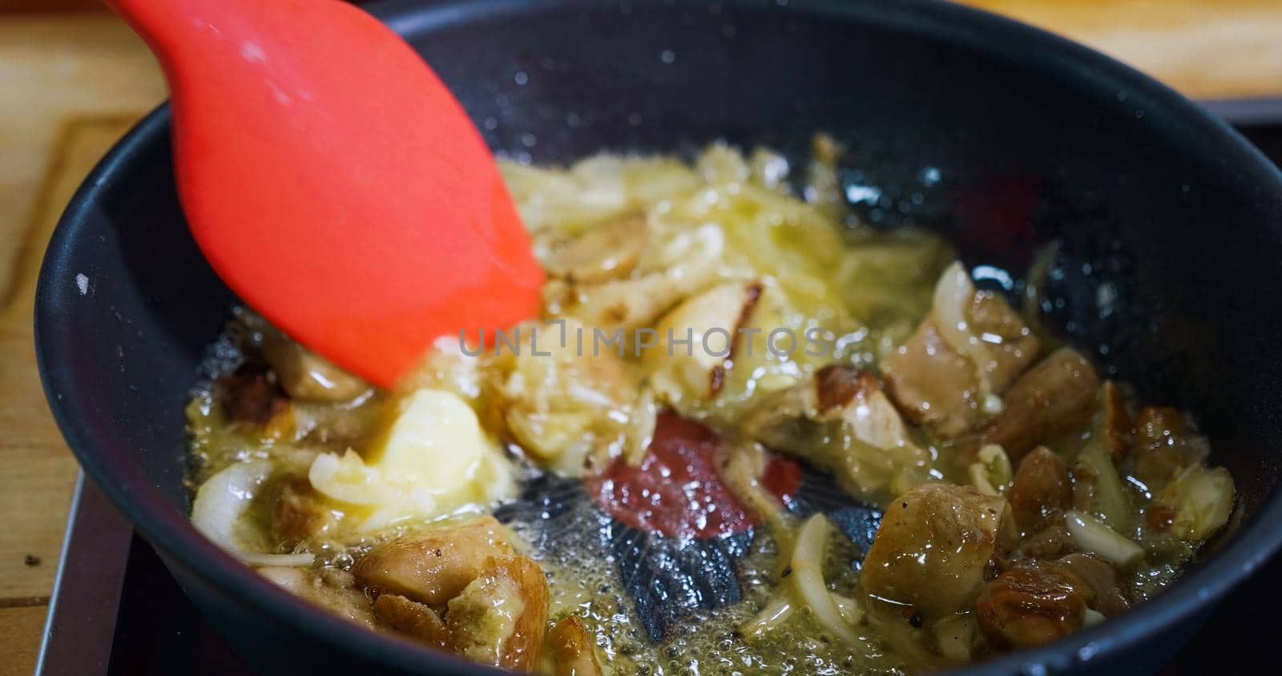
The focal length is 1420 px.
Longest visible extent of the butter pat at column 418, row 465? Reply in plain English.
around 37 mm
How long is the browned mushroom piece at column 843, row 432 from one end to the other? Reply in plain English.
Probably 38 mm.
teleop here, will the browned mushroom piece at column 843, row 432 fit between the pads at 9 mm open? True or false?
false
